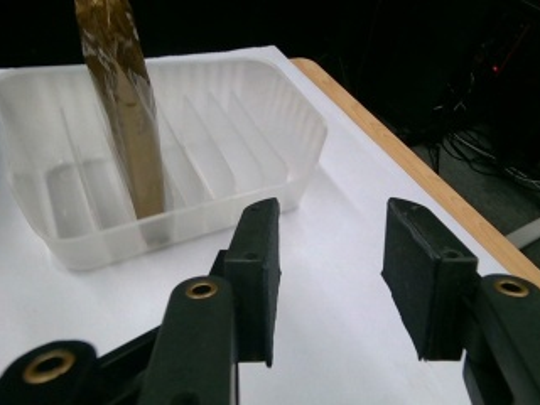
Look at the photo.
In camera coordinates, point (316,151) has a depth of 0.33m.
The vector from point (16,294) to point (444,97) has a length of 1.70m.
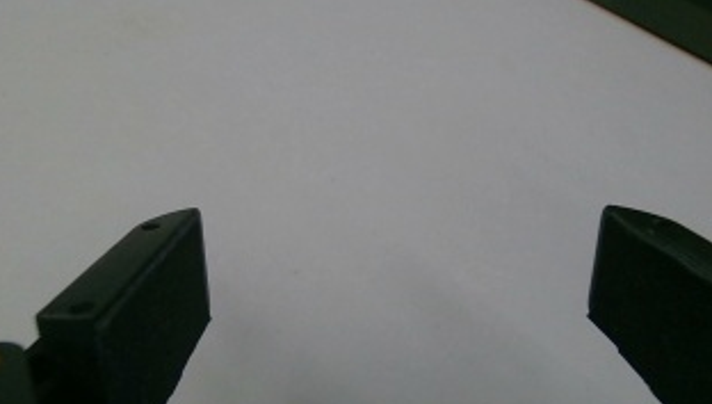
In camera coordinates, point (37,172) has a depth of 0.17m.
The vector from point (37,172) to point (617,325) has a length of 0.18m.
